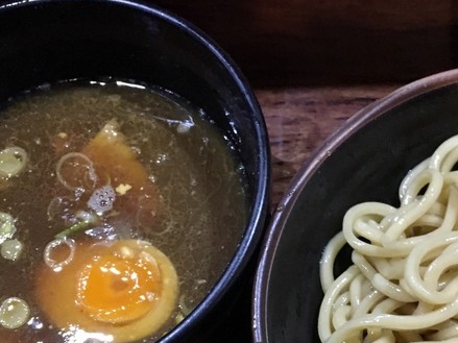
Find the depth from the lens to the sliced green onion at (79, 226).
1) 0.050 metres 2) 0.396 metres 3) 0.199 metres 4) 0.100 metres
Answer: 2
